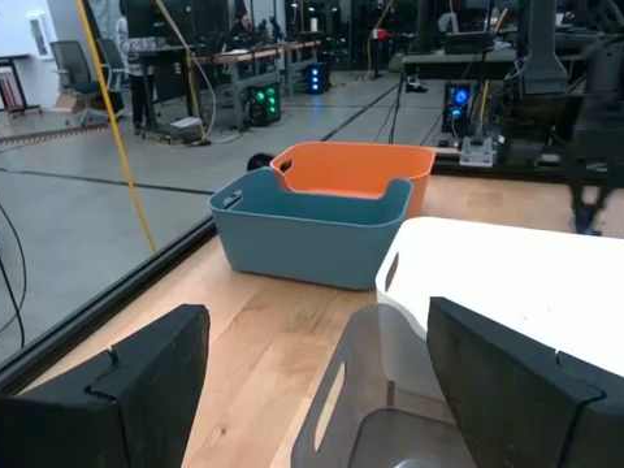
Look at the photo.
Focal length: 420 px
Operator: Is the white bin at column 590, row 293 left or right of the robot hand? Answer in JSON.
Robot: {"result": "right"}
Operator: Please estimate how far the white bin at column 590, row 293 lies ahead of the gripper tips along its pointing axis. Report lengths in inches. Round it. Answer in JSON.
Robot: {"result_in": 8}
